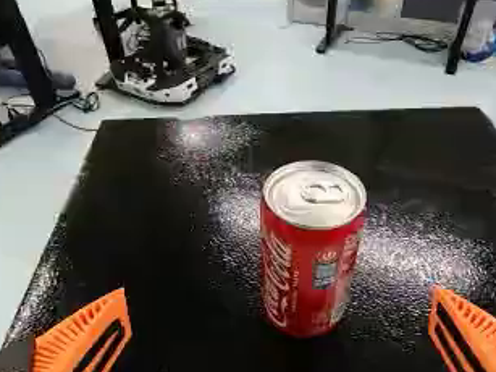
I'd like to know the width of the red drink can.
1: 55 millimeters
2: 12 millimeters
3: 33 millimeters
4: 20 millimeters
1

Estimate the physical length of the red drink can from the picture.
1: 447 millimeters
2: 112 millimeters
3: 224 millimeters
2

